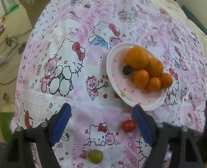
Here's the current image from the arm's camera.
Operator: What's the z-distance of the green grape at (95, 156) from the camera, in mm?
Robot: 143 mm
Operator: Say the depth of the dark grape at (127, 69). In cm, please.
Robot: 23.8 cm
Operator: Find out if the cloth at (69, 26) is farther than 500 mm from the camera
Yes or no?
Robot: no
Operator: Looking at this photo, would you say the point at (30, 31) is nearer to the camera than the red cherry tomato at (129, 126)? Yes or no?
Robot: no
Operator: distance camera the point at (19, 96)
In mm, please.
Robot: 192 mm
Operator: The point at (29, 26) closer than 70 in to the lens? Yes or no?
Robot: yes
